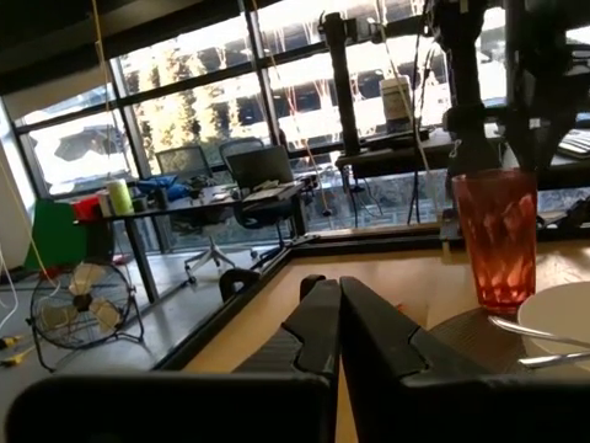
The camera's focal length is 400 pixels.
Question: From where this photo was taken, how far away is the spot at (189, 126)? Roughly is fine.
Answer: 321 centimeters.

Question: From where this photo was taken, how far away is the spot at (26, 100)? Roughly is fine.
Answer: 358 centimeters.

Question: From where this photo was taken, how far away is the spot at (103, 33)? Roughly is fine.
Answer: 307 centimeters.

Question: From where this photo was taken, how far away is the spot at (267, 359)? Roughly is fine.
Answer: 6 centimeters.

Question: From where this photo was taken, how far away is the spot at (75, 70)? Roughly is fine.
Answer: 334 centimeters.

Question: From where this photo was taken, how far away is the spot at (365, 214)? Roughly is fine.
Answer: 268 centimeters.

